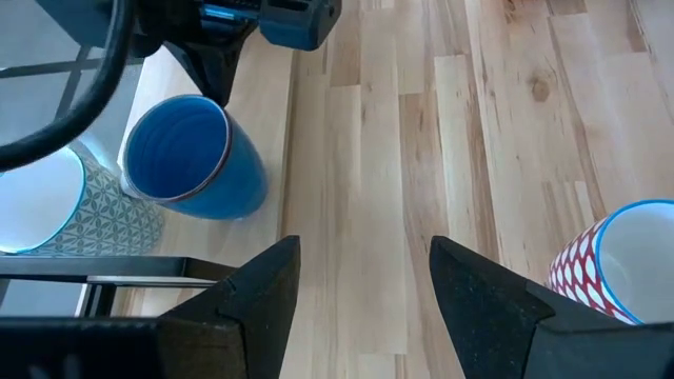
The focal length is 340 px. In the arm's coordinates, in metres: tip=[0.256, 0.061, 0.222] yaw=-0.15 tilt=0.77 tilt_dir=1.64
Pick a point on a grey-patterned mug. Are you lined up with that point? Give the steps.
Grey-patterned mug: pixel (71, 216)
Going straight down, the gripper lands at: (403, 307)
Offset right in the image ≈ -0.220 m
Offset up in the image ≈ 0.052 m
Image right, in the arm's axes = (cos(yaw), sin(yaw)) = (cos(-0.15), sin(-0.15)) = (0.989, -0.149)
Image up, in the arm's axes = (-sin(yaw), cos(yaw)) = (0.149, 0.989)
Move = offset right × image right + offset up × image up = -0.220 × (0.989, -0.149) + 0.052 × (0.149, 0.989) = (-0.210, 0.084) m
Target = tip + move = (0.256, 0.061) + (-0.210, 0.084) = (0.046, 0.145) m
Length of the move = √((-0.210)² + 0.084²) = 0.226 m
Lined up (within 0.02 m)? 0.226 ≥ 0.02, so no
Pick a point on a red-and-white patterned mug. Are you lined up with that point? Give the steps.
Red-and-white patterned mug: pixel (612, 268)
Going straight down, the gripper lands at: (403, 307)
Offset right in the image ≈ 0.182 m
Offset up in the image ≈ 0.028 m
Image right, in the arm's axes = (cos(yaw), sin(yaw)) = (cos(-0.15), sin(-0.15)) = (0.989, -0.149)
Image up, in the arm's axes = (-sin(yaw), cos(yaw)) = (0.149, 0.989)
Move = offset right × image right + offset up × image up = 0.182 × (0.989, -0.149) + 0.028 × (0.149, 0.989) = (0.184, 0.001) m
Target = tip + move = (0.256, 0.061) + (0.184, 0.001) = (0.440, 0.062) m
Length of the move = √(0.184² + 0.001²) = 0.184 m
Lined up (within 0.02 m)? 0.184 ≥ 0.02, so no
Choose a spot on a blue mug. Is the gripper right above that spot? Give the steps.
Blue mug: pixel (193, 162)
Going straight down, the gripper lands at: (403, 307)
Offset right in the image ≈ -0.162 m
Offset up in the image ≈ 0.111 m
Image right, in the arm's axes = (cos(yaw), sin(yaw)) = (cos(-0.15), sin(-0.15)) = (0.989, -0.149)
Image up, in the arm's axes = (-sin(yaw), cos(yaw)) = (0.149, 0.989)
Move = offset right × image right + offset up × image up = -0.162 × (0.989, -0.149) + 0.111 × (0.149, 0.989) = (-0.144, 0.134) m
Target = tip + move = (0.256, 0.061) + (-0.144, 0.134) = (0.112, 0.195) m
Length of the move = √((-0.144)² + 0.134²) = 0.197 m
Lined up (within 0.02 m)? 0.197 ≥ 0.02, so no
